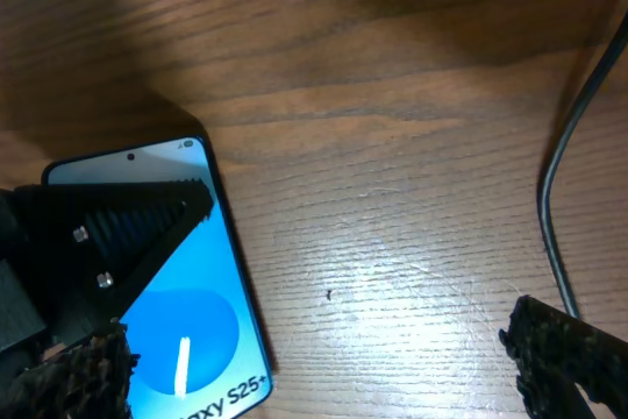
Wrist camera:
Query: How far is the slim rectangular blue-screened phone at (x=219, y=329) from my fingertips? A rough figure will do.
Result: About 11cm.
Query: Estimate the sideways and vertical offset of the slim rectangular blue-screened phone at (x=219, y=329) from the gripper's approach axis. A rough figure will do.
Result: 4cm to the left, then 6cm down.
